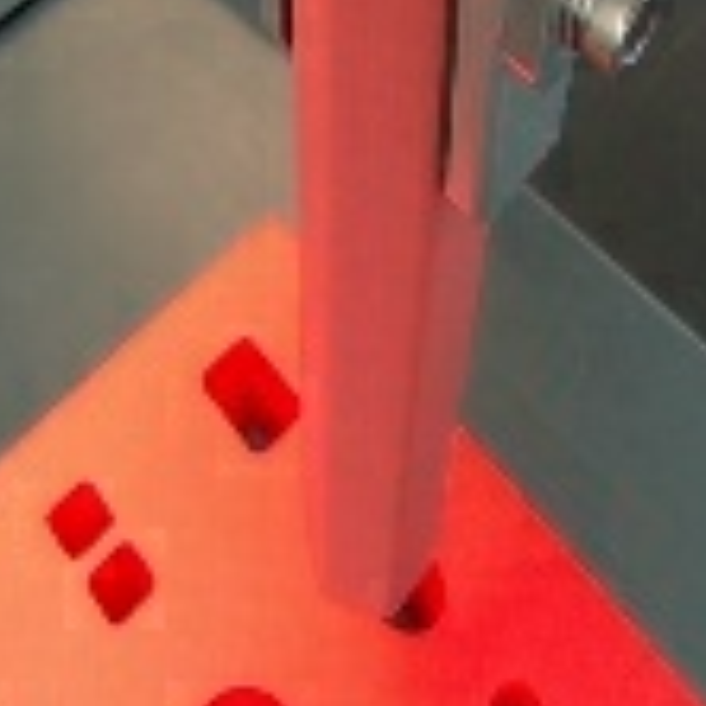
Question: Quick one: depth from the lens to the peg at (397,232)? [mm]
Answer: 152

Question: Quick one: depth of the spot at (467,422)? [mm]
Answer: 426

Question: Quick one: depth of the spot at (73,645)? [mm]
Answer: 330

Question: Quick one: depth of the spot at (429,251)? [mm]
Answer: 154

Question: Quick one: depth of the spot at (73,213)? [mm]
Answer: 471

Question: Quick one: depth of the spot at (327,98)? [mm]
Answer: 141

